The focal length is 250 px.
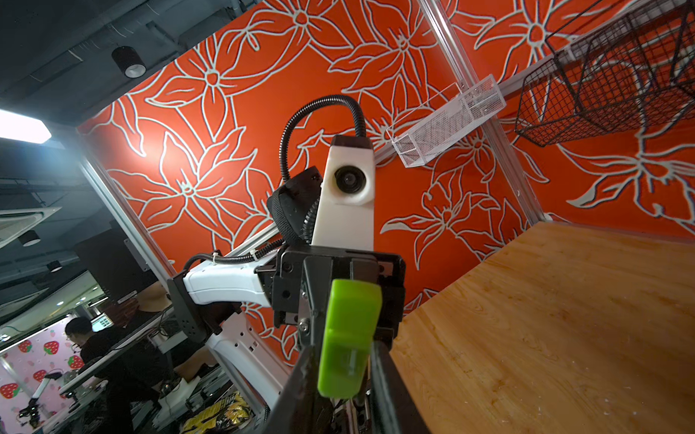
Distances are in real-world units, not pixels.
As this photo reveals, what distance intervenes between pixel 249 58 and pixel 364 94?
33.2 centimetres

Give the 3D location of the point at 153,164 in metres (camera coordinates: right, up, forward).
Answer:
(-0.546, 0.138, 0.700)

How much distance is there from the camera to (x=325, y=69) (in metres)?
0.719

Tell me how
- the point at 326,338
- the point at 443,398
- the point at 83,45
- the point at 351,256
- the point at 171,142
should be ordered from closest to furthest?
1. the point at 326,338
2. the point at 351,256
3. the point at 443,398
4. the point at 171,142
5. the point at 83,45

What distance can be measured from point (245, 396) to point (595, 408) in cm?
80.5

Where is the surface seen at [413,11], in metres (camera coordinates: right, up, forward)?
(0.190, 0.555, 0.726)

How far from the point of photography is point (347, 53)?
0.721m

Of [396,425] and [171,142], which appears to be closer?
[396,425]

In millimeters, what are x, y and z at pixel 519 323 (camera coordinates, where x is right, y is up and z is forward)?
(349, -203, 522)

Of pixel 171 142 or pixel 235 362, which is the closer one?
pixel 235 362

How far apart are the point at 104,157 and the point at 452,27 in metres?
1.030

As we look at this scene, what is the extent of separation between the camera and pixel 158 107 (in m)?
0.686

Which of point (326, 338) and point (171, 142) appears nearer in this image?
point (326, 338)

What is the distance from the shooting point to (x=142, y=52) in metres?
2.191

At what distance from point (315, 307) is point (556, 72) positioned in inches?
25.86

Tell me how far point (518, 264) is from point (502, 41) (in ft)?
1.691

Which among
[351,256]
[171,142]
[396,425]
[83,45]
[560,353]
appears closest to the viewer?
[396,425]

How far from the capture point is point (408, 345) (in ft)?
2.128

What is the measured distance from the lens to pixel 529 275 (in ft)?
2.030

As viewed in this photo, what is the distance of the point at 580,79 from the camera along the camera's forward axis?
1.541 ft

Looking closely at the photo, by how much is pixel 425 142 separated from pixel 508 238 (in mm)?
448

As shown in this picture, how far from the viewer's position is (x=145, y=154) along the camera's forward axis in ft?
2.282

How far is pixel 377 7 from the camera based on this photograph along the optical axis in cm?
71.5
